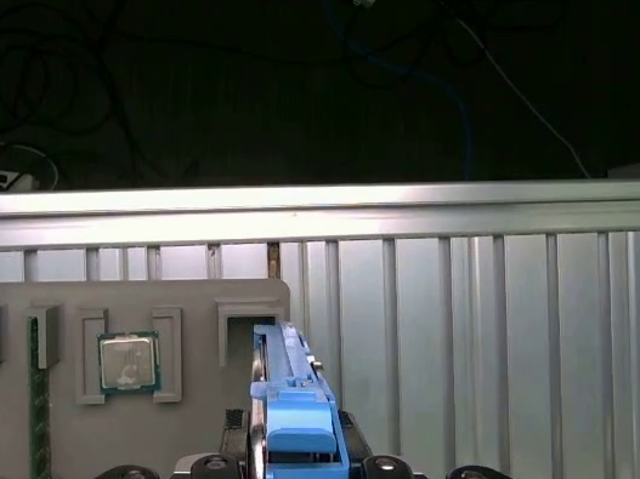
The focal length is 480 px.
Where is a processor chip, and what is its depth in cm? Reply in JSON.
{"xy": [128, 354], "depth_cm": 29.5}
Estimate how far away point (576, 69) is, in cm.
122.7
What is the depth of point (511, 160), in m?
1.215
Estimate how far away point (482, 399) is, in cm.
33.4
